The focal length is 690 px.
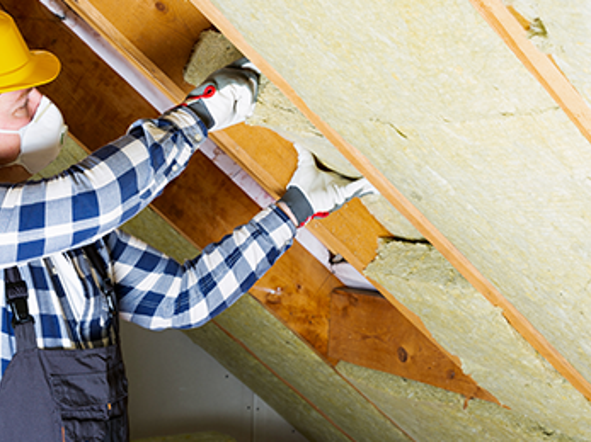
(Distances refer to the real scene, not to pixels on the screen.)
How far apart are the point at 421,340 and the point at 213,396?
2196 millimetres

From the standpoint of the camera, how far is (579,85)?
822mm

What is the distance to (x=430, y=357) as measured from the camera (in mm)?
2108

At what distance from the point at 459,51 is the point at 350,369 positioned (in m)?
1.65

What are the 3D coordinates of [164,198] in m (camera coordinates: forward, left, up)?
(2.22, 0.42, 0.07)

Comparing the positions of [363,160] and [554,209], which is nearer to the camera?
[554,209]

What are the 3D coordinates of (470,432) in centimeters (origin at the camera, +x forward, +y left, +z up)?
(223, -58, -70)

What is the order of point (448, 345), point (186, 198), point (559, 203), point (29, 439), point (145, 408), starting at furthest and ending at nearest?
1. point (145, 408)
2. point (186, 198)
3. point (448, 345)
4. point (29, 439)
5. point (559, 203)

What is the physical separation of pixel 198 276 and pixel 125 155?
1.49 feet

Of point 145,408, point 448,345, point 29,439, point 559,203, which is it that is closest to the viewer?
point 559,203

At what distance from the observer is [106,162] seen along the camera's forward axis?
1272mm

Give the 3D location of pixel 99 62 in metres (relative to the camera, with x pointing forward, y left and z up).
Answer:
(2.05, 0.57, 0.46)

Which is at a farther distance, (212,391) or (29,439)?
(212,391)

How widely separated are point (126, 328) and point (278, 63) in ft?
9.25

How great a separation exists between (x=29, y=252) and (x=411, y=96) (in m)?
0.71

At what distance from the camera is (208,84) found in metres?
1.45

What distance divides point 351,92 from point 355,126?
0.12 metres

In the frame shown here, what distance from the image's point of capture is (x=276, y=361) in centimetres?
292

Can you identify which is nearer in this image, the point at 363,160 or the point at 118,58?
the point at 363,160

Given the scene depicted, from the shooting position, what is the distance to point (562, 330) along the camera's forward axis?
1398mm

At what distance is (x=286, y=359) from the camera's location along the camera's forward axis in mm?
2762

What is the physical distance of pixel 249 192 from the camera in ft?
7.38

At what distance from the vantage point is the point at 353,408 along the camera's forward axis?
2.79 meters
